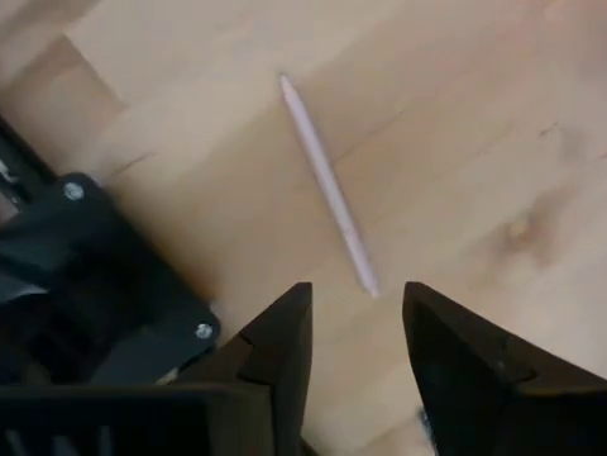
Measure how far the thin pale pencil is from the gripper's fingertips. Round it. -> 0.14m
